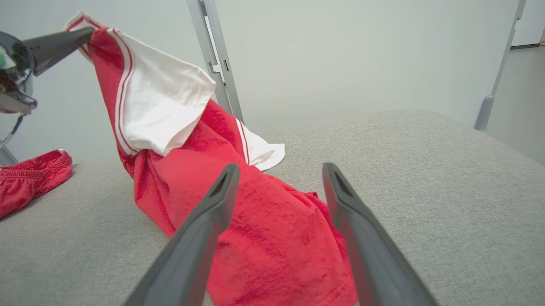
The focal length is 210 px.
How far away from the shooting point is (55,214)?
1.075ft

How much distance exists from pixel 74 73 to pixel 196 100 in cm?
77.3

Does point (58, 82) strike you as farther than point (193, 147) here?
Yes

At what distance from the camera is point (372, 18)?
0.636 meters

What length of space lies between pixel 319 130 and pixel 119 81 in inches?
13.72

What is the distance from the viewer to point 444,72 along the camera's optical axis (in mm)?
720

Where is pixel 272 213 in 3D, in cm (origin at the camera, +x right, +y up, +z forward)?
(0.0, -5.8, 19.9)

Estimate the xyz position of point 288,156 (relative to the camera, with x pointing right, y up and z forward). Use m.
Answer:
(0.028, -0.007, 0.360)

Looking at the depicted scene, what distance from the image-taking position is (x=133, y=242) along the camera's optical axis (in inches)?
9.98

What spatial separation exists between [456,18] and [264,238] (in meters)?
0.894

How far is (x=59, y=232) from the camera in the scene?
289 millimetres

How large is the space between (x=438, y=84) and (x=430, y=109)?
3.67 inches

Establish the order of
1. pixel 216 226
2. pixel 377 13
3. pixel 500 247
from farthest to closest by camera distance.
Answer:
1. pixel 377 13
2. pixel 500 247
3. pixel 216 226

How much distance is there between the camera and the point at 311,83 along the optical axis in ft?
2.408

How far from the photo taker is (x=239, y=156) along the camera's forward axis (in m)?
0.274

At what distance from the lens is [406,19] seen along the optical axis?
25.10 inches

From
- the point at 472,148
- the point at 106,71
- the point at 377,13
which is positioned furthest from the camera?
the point at 377,13

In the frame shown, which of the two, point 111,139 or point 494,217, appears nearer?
point 494,217

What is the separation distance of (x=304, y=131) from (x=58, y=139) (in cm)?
104.1

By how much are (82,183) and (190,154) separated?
318 mm

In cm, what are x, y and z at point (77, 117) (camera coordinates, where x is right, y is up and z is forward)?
(-76.2, 13.7, 79.6)

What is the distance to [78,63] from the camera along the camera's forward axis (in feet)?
2.289

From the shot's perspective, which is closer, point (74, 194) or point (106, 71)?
point (106, 71)
